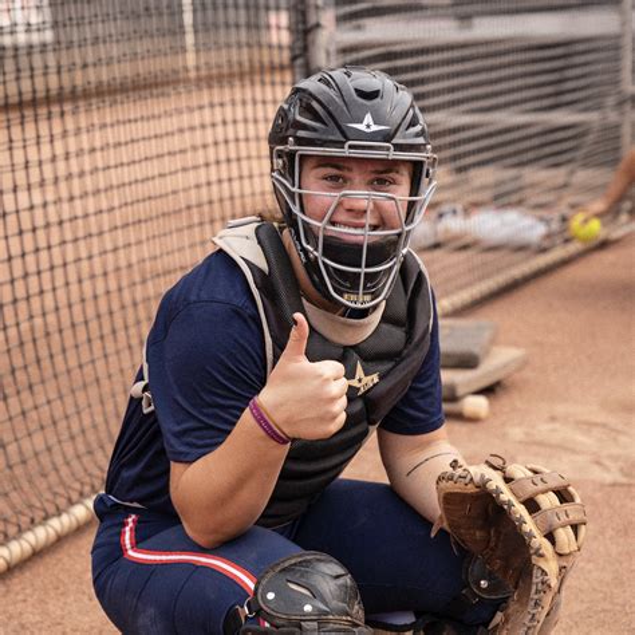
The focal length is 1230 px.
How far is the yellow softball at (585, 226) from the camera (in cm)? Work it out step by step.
Edge pixels: (568, 227), (602, 227)
True size ≈ 19.5 cm
Apparent size = 602 - 568 = 34 px
Depth = focal length * true size / apparent size = 1230 * 19.5 / 34 = 705.4 cm
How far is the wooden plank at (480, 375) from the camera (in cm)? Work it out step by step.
Edge pixels: (442, 389), (526, 352)
True size ≈ 38.5 cm
Apparent size = sqrt((526 - 442)^2 + (389 - 352)^2) = 92 px
Depth = focal length * true size / apparent size = 1230 * 38.5 / 92 = 514.7 cm
